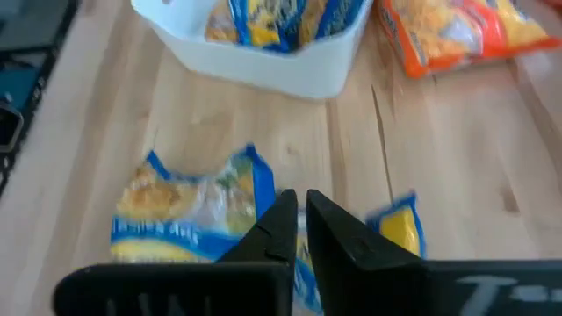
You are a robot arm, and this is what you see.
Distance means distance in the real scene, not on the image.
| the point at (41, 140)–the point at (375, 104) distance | 339 mm |
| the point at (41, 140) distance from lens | 298 mm |
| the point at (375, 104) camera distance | 255 mm |
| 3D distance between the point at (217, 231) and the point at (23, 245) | 202 mm |
